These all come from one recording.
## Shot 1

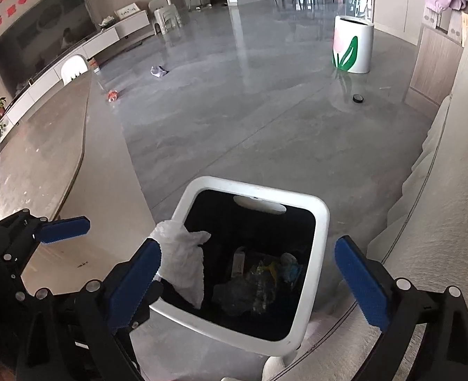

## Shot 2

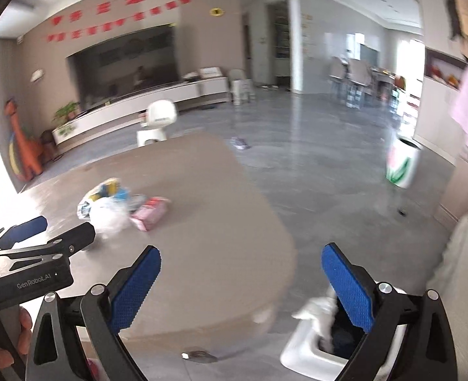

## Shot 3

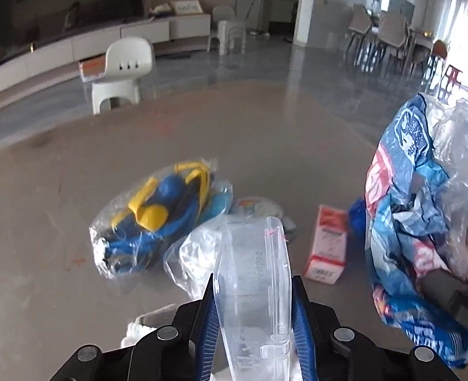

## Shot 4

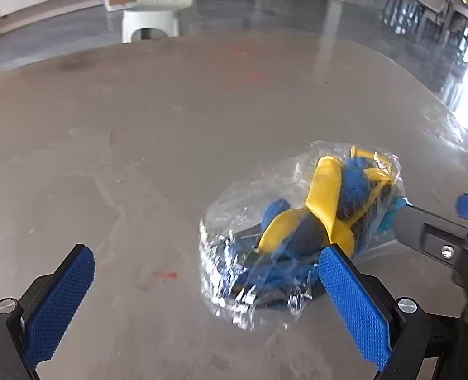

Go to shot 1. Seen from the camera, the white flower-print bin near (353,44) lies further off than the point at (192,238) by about 47.0cm.
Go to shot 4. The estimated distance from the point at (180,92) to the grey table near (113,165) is 11.3cm.
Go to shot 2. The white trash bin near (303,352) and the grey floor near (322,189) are 91.2cm apart.
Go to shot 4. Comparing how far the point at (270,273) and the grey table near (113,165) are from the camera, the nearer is the point at (270,273).
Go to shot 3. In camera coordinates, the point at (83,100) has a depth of 165.6cm.
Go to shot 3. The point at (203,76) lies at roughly 195.7cm from the camera.
